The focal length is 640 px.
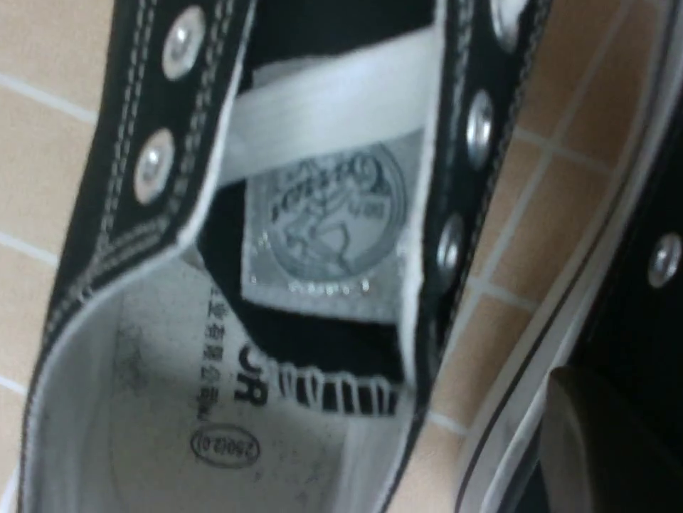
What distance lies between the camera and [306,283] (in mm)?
89

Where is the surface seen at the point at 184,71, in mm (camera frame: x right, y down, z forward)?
(-22, -25, 90)

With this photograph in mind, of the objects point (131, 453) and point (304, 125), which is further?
point (131, 453)

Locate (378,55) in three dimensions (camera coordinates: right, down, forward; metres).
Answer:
(0.005, -0.026, 0.084)

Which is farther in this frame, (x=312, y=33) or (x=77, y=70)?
(x=77, y=70)

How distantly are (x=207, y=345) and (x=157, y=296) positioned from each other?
0.66 inches

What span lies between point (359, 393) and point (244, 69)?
1.86 inches

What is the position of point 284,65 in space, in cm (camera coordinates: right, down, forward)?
(-0.8, -2.6, 8.9)

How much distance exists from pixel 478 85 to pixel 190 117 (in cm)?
3.8

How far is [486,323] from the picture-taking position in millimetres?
181

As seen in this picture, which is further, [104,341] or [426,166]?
[104,341]

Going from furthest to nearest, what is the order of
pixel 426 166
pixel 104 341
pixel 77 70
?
pixel 77 70
pixel 104 341
pixel 426 166

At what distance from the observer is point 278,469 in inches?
6.35

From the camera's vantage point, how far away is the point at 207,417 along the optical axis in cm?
15.9

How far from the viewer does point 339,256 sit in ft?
0.285

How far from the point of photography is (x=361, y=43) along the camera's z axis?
0.279 ft

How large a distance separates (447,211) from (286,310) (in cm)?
2.7

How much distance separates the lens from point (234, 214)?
97 millimetres

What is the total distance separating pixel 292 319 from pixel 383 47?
38 millimetres

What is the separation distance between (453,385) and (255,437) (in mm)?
60

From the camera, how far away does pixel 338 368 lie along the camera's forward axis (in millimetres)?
84

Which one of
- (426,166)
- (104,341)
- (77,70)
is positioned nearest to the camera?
(426,166)

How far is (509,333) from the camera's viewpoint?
7.06 inches
